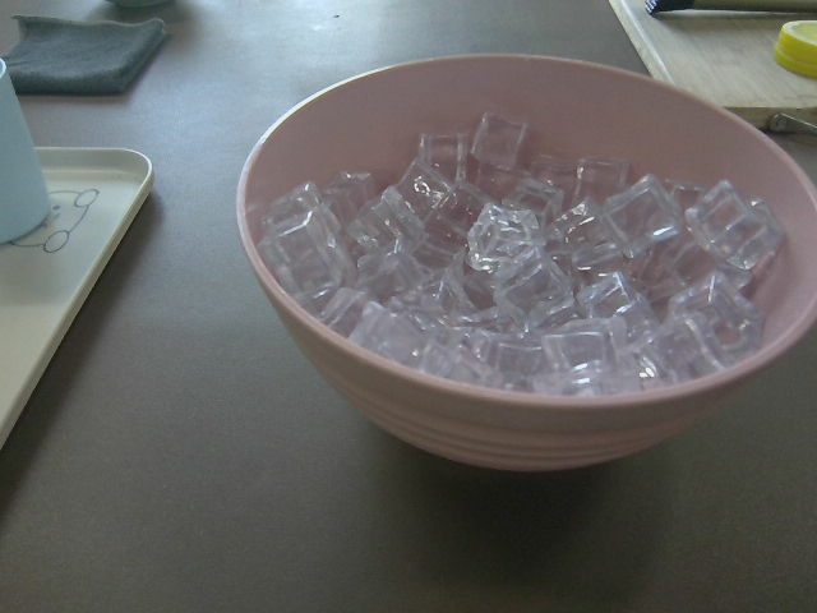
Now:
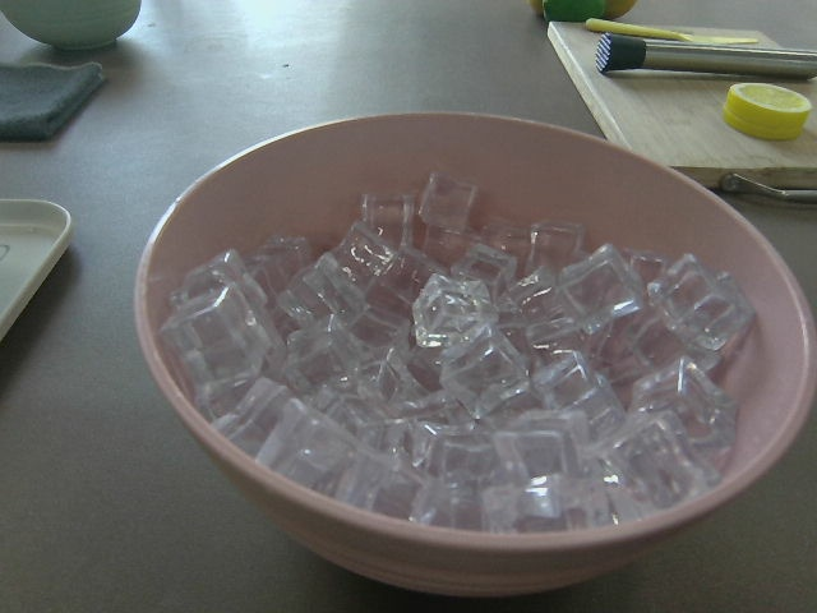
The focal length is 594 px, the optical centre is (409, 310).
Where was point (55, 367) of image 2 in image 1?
[149, 294]
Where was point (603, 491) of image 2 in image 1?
[638, 380]
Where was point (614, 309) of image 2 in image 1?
[654, 235]
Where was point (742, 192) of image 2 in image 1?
[789, 132]
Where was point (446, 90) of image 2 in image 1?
[493, 36]
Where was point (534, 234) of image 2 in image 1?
[580, 169]
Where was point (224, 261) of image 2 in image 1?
[304, 190]
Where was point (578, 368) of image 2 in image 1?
[619, 286]
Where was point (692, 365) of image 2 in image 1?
[723, 280]
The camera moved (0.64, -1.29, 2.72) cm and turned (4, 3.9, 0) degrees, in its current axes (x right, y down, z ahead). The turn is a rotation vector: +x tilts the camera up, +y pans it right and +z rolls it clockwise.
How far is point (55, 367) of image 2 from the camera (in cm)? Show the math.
In image 1: (149, 294)
Lens distortion: small
With the camera's turn undone = (149, 294) rotated by (-4, -3.9, 0) degrees = (99, 336)
Disparity in x = 99 - 55 = 44 px
Pixels from centre = 99 - 409 = -310 px
Depth = (focal length · move right - pixels from centre · move ahead) / disparity = (594 · 0.64 - (-310) · 2.72) / 44 = (380.16 - (-843.2)) / 44 = 1223.36 / 44 = 27.8 cm
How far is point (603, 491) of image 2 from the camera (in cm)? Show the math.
In image 1: (638, 380)
Lens distortion: small
With the camera's turn undone = (638, 380) rotated by (-4, -3.9, 0) degrees = (595, 420)
Disparity in y = 420 - 491 = -71 px
Pixels from centre = 420 - 310 = 110 px
Depth = (focal length · move down - pixels from centre · move ahead) / disparity = (594 · (-1.29) - 110 · 2.72) / (-71) = (-766.26 - 299.2) / (-71) = -1065.46 / (-71) = 15.0 cm
